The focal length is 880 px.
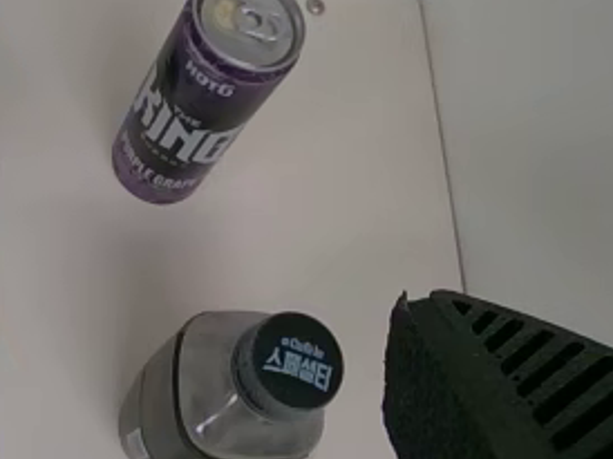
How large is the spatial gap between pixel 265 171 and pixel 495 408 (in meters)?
0.475

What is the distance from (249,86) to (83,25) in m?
0.187

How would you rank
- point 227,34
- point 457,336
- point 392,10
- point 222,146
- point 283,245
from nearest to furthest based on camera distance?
point 457,336 < point 227,34 < point 222,146 < point 283,245 < point 392,10

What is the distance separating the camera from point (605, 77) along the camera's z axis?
0.504 meters

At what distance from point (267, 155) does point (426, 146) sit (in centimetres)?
11.9

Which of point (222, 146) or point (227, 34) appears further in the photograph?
point (222, 146)

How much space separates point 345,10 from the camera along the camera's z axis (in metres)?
0.634

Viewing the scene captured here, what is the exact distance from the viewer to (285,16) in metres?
0.411

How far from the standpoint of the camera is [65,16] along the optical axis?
53.7 cm

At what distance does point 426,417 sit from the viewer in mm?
99

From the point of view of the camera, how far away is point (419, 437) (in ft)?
0.333

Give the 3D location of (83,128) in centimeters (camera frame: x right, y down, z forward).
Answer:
(-13.2, -6.0, 51.4)

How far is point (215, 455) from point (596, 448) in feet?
0.964

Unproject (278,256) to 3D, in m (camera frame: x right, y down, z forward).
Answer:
(-0.018, 0.016, 0.540)

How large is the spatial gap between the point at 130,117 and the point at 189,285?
4.03 inches

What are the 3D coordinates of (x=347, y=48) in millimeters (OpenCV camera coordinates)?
(26, -124, 623)

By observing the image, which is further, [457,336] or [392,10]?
[392,10]

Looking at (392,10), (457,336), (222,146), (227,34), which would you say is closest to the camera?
(457,336)

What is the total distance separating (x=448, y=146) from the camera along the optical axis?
0.624m

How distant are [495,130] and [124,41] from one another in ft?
0.786

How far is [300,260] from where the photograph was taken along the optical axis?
1.789 ft

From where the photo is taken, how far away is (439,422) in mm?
95

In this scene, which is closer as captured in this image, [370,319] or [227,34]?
[227,34]
